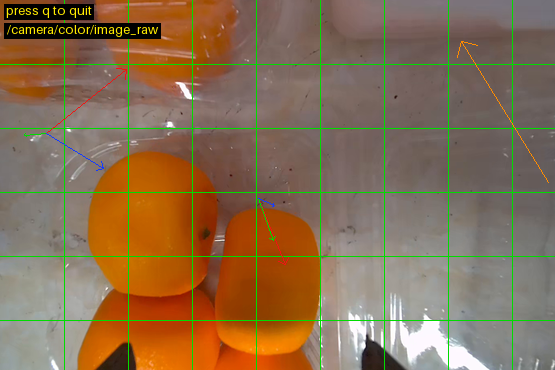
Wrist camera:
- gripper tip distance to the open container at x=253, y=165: 12.8 centimetres
